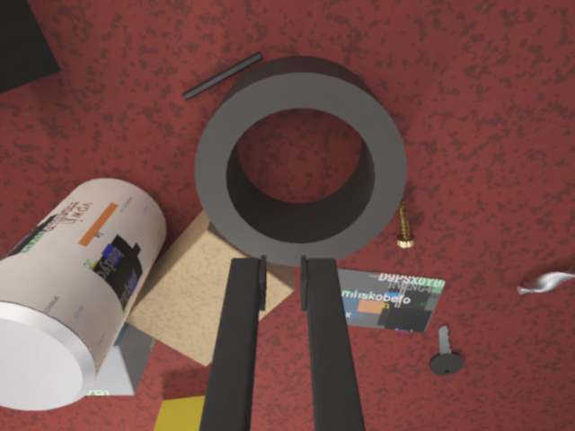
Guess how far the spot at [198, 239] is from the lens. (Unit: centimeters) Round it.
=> In camera coordinates, the spot at [198, 239] has a depth of 22 cm.
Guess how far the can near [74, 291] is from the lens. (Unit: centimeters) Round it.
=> In camera coordinates, the can near [74, 291] has a depth of 18 cm.
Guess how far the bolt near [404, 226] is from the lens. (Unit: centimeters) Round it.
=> In camera coordinates, the bolt near [404, 226] has a depth of 27 cm.
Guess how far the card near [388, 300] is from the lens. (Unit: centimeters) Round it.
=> In camera coordinates, the card near [388, 300] has a depth of 31 cm.
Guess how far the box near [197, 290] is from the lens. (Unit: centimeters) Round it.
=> In camera coordinates, the box near [197, 290] has a depth of 24 cm.
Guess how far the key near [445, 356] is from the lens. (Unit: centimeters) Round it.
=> In camera coordinates, the key near [445, 356] has a depth of 34 cm.
